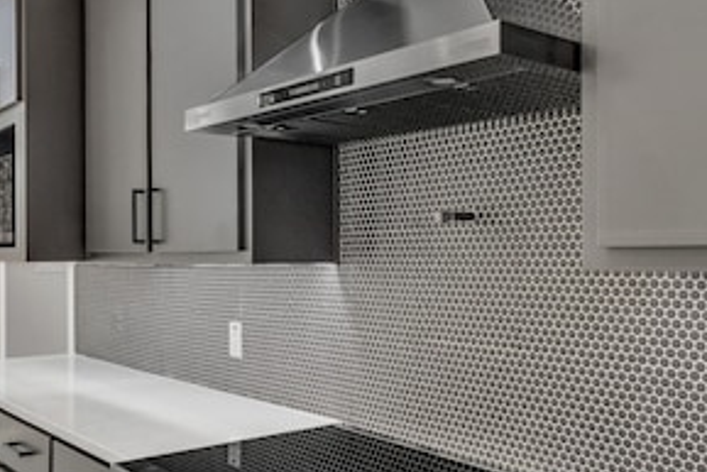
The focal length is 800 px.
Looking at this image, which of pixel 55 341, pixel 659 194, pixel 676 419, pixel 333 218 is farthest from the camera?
pixel 55 341

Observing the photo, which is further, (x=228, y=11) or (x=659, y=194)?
(x=228, y=11)

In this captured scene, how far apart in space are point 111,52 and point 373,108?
1341 mm

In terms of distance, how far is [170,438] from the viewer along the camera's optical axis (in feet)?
6.41

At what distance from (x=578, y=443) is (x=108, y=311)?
7.37 ft

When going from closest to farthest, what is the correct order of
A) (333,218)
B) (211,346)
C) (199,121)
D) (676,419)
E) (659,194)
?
1. (659,194)
2. (676,419)
3. (199,121)
4. (333,218)
5. (211,346)

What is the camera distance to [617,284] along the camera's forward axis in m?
1.57

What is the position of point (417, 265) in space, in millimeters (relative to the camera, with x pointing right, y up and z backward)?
(152, -76, -1988)

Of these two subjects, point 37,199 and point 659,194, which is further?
point 37,199

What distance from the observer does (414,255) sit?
6.55 feet

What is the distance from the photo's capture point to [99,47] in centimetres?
274

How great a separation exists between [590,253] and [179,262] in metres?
1.31

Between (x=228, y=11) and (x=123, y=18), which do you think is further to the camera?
(x=123, y=18)

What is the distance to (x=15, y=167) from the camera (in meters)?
2.85

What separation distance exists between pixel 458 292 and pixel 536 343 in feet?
0.79

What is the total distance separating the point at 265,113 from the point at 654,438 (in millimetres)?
988

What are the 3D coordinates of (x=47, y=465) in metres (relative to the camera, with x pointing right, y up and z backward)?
(-0.84, -0.63, -2.09)

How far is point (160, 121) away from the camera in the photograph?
2.35 metres

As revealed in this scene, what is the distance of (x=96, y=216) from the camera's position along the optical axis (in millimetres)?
2742

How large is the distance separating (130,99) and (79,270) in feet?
4.30

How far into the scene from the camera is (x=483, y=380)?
182 centimetres

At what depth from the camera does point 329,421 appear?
86.7 inches

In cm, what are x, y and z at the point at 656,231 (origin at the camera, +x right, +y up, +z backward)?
(42, 0, -116)
